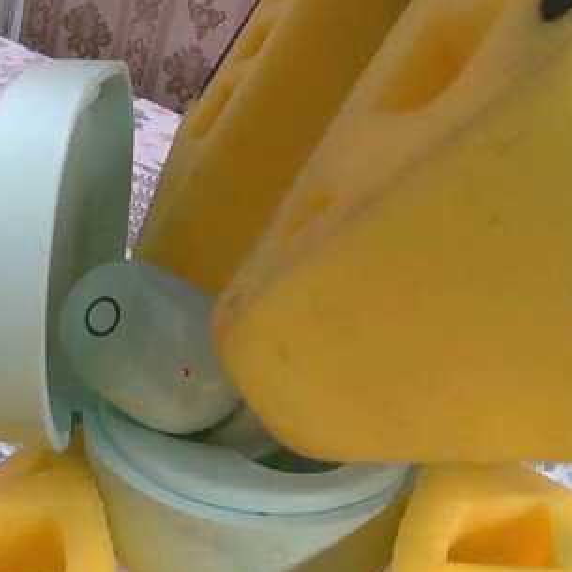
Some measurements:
If the camera pans right, will the lid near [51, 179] drift toward the middle of the frame?
Answer: no
Which is safer from a crop that removes the top part of the photo, the lid or the seated earbud near [134, 336]?
Answer: the seated earbud
After rotating the image 180 degrees, would the lid be shown lower than the seated earbud near [134, 336]?
Answer: yes
